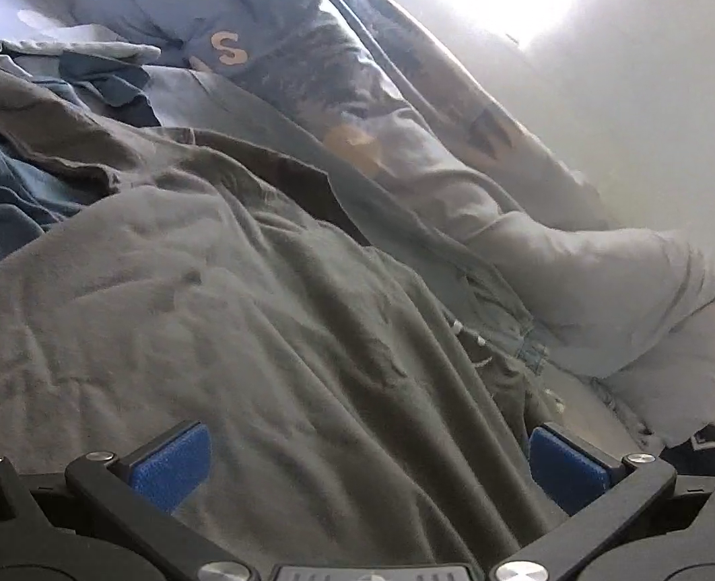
Of pixel (697, 271) and pixel (685, 209), the camera is closer to pixel (697, 271).
Between pixel (130, 415) and pixel (650, 169), the lens is nearest to pixel (130, 415).
As far as I can tell, pixel (327, 155) is 59.2 cm from the camera.
The distance between the lens and pixel (380, 58) is 72.7 cm.
